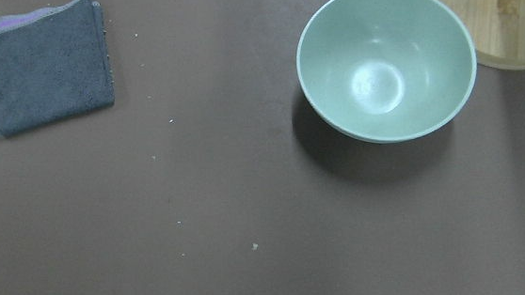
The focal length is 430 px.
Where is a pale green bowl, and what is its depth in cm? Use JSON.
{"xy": [387, 55], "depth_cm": 37.9}
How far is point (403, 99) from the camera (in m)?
0.368
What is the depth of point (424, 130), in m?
0.319
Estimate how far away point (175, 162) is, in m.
0.391
